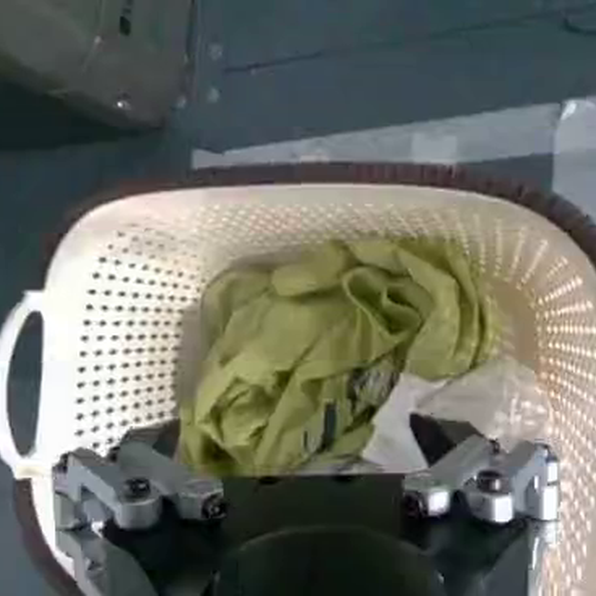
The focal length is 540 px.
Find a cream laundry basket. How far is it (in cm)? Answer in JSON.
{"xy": [143, 251], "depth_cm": 37.7}
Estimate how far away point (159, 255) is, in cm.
39.2
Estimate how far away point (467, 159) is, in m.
0.381
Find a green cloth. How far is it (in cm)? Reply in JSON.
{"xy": [331, 318], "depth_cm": 36.6}
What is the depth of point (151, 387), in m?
0.416
